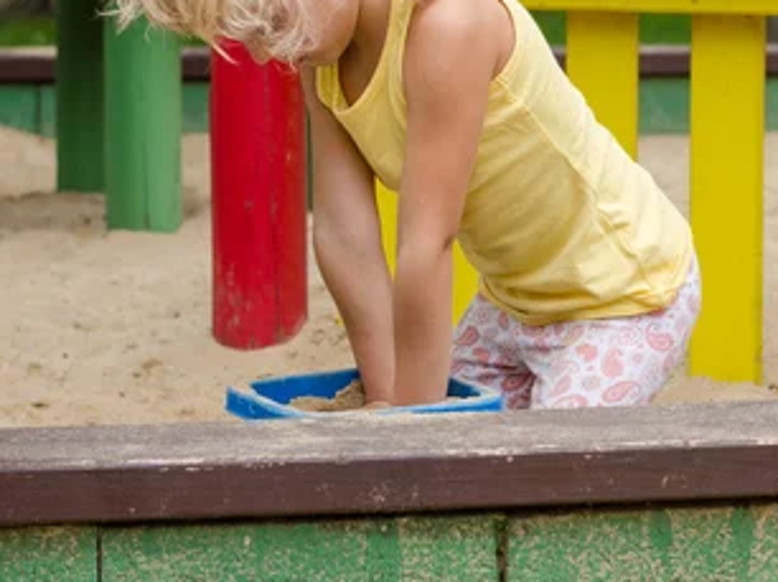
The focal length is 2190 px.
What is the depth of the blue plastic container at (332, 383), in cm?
294.8
